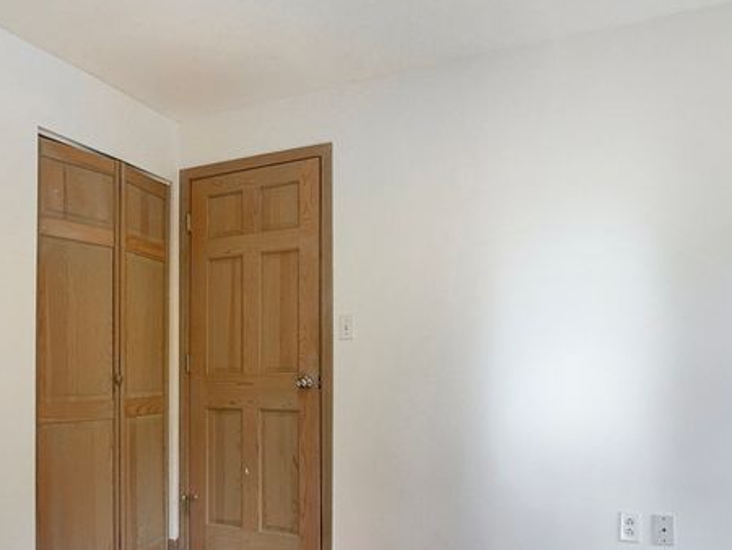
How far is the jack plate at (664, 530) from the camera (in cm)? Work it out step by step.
Opposite edges: (662, 514), (662, 546)
Physical span ≈ 12.9 cm
Span in the image = 546 - 514 = 32 px
Focal length ≈ 780 px
Depth = focal length * physical span / span in the image = 780 * 12.9 / 32 = 314.4 cm
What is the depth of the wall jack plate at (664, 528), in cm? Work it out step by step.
Opposite edges: (662, 514), (662, 546)
Physical span ≈ 12.9 cm
Span in the image = 546 - 514 = 32 px
Depth = focal length * physical span / span in the image = 780 * 12.9 / 32 = 314.4 cm
